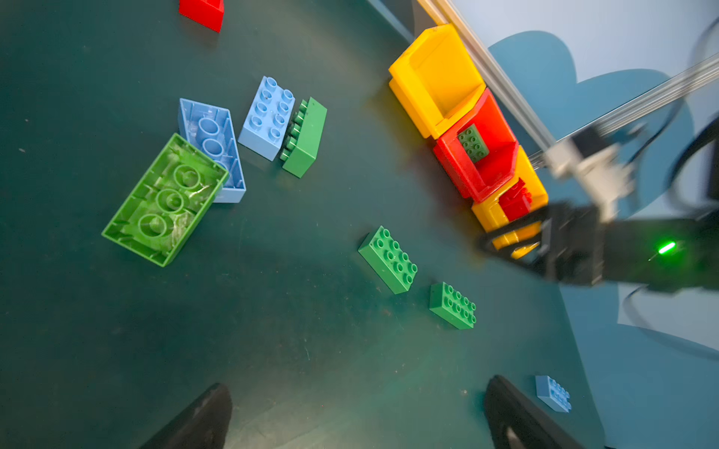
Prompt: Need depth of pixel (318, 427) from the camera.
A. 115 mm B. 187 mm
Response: B

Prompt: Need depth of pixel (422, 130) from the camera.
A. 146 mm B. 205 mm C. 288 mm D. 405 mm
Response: D

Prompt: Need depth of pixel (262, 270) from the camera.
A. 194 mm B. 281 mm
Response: A

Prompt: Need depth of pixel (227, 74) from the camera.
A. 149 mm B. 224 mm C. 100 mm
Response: B

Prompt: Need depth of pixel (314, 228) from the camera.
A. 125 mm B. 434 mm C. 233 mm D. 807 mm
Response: C

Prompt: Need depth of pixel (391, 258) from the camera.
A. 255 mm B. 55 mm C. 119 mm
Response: A

